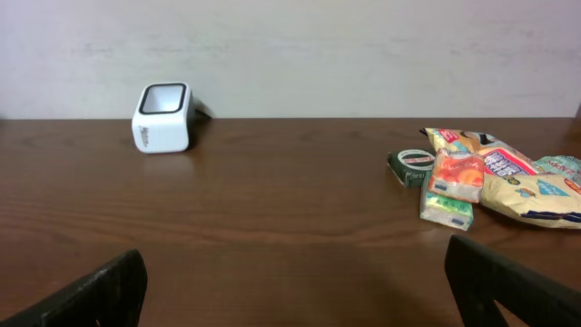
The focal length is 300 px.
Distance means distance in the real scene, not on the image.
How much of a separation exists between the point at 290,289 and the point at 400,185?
0.22m

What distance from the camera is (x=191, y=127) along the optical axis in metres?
0.53

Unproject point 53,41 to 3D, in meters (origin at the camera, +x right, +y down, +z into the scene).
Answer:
(-0.432, -0.222, 0.537)

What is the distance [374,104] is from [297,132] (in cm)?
16.6

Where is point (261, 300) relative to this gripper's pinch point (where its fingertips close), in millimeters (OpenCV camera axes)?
(-23, 90, 170)

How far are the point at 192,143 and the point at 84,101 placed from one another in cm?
26.9

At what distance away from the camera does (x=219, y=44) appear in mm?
529

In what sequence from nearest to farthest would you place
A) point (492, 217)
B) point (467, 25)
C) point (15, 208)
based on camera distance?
point (492, 217), point (15, 208), point (467, 25)

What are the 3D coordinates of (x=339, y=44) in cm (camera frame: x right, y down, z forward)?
(9.1, -21.0, 52.4)

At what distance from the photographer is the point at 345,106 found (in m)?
0.59

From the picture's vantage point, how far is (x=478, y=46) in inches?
20.72

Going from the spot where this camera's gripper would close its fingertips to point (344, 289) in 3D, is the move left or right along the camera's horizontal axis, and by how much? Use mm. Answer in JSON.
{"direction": "right", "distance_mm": 53}

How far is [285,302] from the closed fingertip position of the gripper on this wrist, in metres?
0.19

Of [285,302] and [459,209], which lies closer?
[285,302]

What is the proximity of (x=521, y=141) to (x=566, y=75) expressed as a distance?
0.17 meters

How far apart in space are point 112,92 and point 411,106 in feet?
1.97

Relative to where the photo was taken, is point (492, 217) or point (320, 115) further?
point (320, 115)

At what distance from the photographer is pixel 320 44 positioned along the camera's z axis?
20.62 inches

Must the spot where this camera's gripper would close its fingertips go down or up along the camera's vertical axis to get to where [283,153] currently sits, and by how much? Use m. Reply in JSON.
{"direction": "up", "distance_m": 0.048}

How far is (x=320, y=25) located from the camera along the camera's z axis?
508mm

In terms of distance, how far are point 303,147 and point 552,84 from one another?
0.50m

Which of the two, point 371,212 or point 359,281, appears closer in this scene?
point 359,281

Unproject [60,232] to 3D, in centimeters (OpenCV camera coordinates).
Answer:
(-26.5, 8.3, 34.0)

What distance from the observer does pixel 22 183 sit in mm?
425

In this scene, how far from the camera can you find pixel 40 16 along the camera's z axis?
0.52m

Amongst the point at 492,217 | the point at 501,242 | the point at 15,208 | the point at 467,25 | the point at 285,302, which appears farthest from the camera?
the point at 467,25

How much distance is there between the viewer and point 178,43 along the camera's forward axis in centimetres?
52.9
